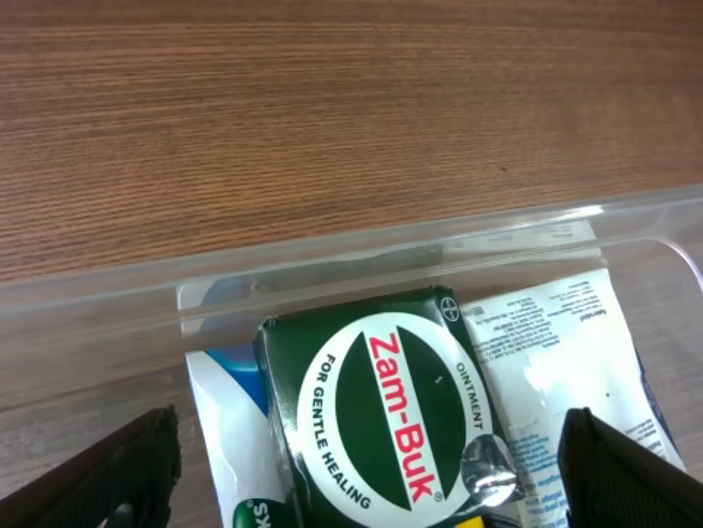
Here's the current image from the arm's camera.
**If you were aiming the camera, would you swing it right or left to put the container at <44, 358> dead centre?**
left

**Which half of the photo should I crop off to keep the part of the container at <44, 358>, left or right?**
right

